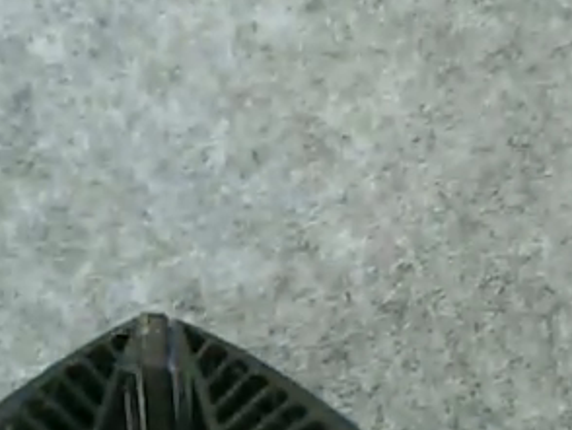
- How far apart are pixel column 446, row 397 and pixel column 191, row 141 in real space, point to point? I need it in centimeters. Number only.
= 6.3
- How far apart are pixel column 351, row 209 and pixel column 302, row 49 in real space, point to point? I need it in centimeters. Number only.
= 2.7
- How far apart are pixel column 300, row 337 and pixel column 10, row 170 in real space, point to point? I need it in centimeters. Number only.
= 5.3
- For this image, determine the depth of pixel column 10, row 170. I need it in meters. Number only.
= 0.125
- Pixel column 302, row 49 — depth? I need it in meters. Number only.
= 0.139
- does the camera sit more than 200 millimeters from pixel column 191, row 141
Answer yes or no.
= No
